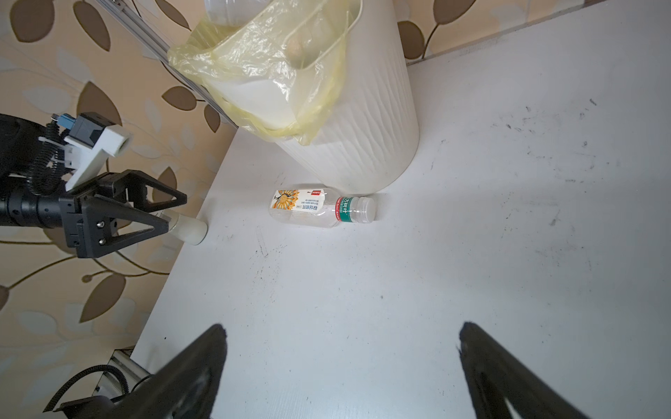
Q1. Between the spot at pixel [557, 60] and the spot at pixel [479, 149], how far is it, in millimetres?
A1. Straight line: 188 millimetres.

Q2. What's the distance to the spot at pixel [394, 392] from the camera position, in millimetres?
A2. Roughly 287 millimetres.

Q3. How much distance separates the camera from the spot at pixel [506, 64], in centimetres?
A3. Maybe 42.0 centimetres.

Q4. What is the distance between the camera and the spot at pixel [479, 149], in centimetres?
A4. I'd estimate 37.1 centimetres.

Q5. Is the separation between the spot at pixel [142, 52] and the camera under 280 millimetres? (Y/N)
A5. N.

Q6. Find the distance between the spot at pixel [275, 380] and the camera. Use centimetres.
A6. 36.4 centimetres.

